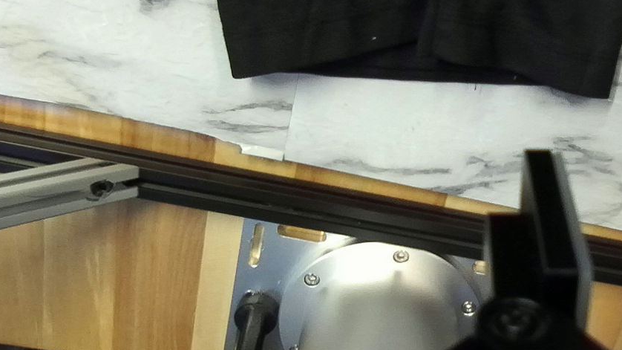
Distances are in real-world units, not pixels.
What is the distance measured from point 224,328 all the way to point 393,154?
16.7cm

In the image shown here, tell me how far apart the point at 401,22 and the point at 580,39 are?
0.300 ft

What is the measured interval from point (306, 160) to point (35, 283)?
0.629ft

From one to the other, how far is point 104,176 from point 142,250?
0.07 metres

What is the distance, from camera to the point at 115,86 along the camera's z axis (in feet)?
1.43

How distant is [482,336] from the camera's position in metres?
0.10

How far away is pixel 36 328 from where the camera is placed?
53.1cm

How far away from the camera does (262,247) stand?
47.8cm

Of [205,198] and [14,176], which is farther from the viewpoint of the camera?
[205,198]

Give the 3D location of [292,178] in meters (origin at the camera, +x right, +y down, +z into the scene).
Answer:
(-0.009, 0.002, 0.452)

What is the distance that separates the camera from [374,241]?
18.07 inches

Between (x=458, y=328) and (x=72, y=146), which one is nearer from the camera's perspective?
(x=458, y=328)

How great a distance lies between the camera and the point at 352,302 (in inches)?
16.88

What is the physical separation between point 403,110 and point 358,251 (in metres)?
0.09

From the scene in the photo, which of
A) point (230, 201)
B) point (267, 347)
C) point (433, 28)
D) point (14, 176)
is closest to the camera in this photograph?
point (433, 28)

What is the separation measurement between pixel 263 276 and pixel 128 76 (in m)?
0.14

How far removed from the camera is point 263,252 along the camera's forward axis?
0.48 metres

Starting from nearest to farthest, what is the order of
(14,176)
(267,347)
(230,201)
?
(14,176), (230,201), (267,347)

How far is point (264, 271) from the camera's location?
48.5 cm

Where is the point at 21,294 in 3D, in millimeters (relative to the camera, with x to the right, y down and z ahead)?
(-174, 73, 519)

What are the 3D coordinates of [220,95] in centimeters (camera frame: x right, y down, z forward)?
(-4.6, -4.2, 43.1)

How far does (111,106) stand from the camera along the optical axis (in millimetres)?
442

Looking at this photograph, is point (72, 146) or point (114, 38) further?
point (72, 146)
